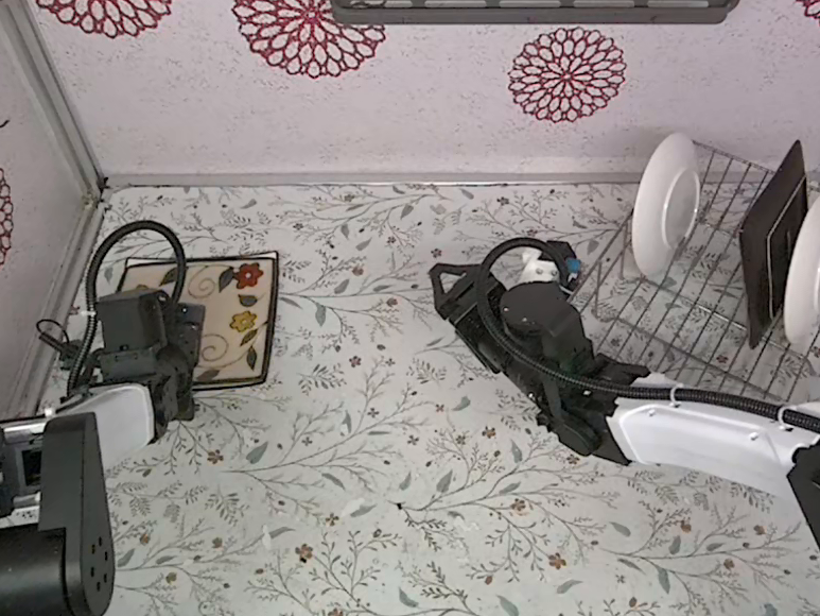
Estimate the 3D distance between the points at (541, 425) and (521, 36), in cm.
60.5
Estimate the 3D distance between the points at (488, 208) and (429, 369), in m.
0.30
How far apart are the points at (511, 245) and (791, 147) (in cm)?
45.4
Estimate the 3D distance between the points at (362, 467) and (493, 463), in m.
0.16
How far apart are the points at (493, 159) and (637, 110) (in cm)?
23.2
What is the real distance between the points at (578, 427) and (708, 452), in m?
0.12
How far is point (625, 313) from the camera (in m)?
1.06
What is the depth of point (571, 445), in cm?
69.0
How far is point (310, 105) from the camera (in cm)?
117.0
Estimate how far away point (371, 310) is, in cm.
108.5
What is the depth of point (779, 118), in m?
1.21
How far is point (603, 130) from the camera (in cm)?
122.8
